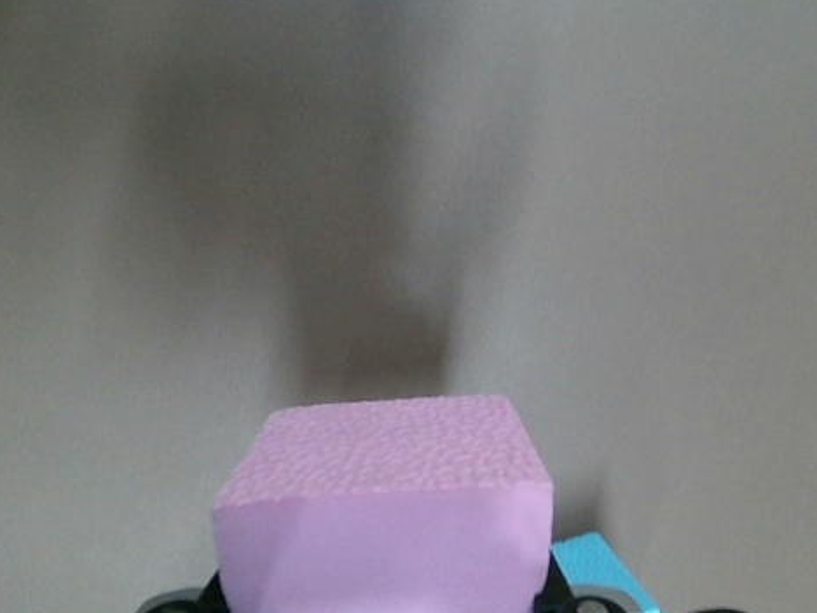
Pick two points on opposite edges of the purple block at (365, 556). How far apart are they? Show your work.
Real span: about 5.7 cm
Endpoints: (219, 556), (547, 556)
Span in pixels = 547 - 219 = 328 px
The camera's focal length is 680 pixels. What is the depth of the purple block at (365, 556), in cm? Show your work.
Distance = focal length * real span / span in pixels = 680 * 5.7 / 328 = 11.8 cm
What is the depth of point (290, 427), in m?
0.15
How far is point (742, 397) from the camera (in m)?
0.28
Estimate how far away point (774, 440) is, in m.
0.29
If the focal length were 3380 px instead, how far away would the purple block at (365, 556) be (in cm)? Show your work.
Distance = focal length * real span / span in pixels = 3380 * 5.7 / 328 = 58.7 cm
